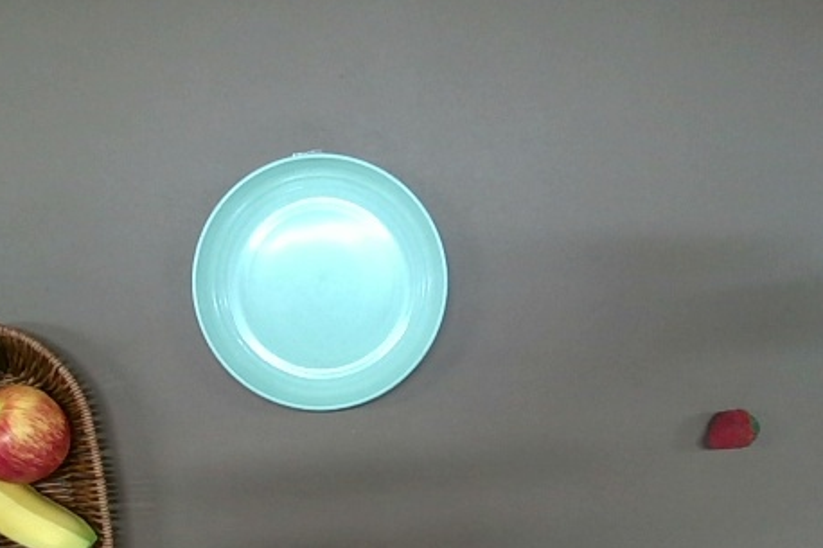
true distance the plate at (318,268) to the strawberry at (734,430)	0.351 metres
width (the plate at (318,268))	0.197 metres
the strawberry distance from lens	0.542 metres
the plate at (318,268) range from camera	0.558 metres
